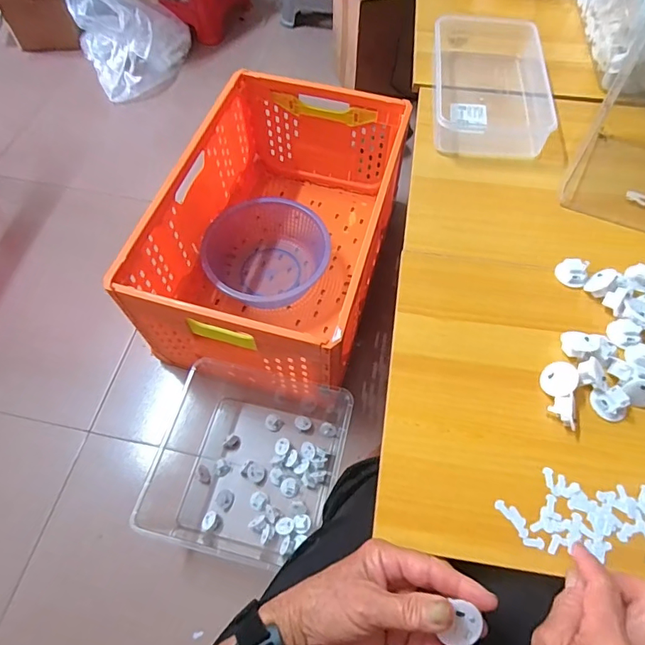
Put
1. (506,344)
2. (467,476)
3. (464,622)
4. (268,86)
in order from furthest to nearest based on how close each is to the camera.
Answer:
1. (268,86)
2. (506,344)
3. (467,476)
4. (464,622)

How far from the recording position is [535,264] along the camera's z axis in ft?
1.659

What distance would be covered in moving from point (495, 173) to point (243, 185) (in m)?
0.775

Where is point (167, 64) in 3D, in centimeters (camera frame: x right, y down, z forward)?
(-49.5, -82.5, 145.2)

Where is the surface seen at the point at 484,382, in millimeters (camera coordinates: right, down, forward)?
(157, 58, 443)

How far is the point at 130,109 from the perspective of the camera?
146.4cm

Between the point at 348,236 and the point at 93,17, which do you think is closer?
the point at 348,236

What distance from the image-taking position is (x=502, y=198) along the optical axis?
55.2 centimetres

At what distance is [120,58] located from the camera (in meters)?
1.350

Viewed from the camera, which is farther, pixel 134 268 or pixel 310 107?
pixel 310 107

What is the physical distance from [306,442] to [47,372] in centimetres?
82.9

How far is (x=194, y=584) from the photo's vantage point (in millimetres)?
819

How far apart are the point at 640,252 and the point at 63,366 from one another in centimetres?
137.3

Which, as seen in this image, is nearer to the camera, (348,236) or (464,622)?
(464,622)

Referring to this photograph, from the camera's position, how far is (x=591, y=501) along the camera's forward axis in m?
0.386

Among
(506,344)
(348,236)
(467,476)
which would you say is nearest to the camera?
(467,476)

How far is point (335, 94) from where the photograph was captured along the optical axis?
97.1cm

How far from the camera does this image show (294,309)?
3.411 feet

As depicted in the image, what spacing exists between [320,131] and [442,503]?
0.940 metres

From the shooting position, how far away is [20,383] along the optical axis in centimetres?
123.2

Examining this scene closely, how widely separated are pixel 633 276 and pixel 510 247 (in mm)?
127

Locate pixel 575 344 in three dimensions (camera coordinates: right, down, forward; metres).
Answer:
(0.245, 0.021, 0.440)

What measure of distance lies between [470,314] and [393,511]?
0.213m
